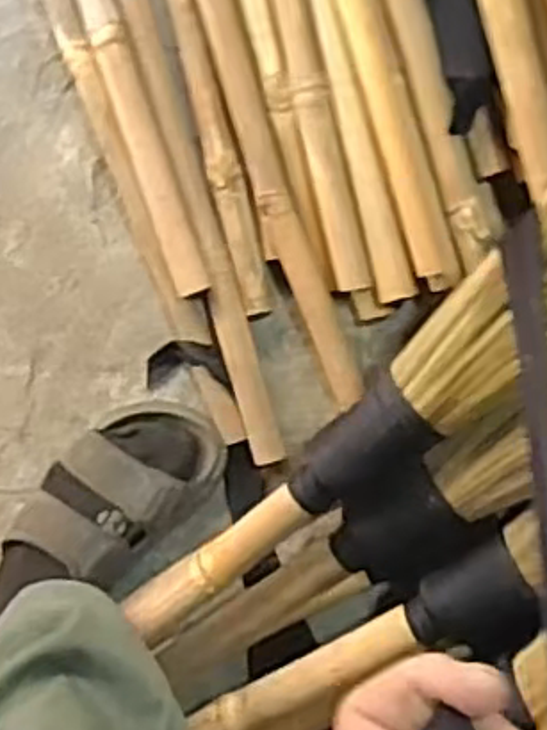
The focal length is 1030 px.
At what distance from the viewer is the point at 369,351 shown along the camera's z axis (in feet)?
3.073

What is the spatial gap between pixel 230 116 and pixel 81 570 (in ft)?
1.348

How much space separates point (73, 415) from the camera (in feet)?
3.233

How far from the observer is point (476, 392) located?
74.3 cm

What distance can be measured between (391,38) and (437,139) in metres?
0.093

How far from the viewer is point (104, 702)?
0.787 metres

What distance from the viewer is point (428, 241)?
0.859m

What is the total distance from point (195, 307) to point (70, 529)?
0.222 m

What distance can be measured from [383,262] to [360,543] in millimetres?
236

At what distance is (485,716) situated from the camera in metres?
0.309

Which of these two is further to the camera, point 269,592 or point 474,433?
point 269,592

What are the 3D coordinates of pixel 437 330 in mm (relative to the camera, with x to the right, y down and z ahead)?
(120, -26, 753)

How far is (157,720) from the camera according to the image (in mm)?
798

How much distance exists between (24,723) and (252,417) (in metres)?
0.319

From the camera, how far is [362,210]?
880 millimetres

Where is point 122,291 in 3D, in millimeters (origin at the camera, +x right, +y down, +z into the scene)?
(-140, -70, 964)

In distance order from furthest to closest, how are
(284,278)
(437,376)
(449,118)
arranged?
(284,278) > (449,118) > (437,376)

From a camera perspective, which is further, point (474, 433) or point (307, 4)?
point (307, 4)

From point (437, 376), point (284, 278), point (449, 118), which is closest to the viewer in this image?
point (437, 376)

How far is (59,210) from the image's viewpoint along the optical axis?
0.962 metres

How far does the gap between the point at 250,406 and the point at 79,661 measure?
26.6cm

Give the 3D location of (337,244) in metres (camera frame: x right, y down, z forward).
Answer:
(0.056, -0.105, 0.896)

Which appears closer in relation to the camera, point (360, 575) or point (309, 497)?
point (309, 497)
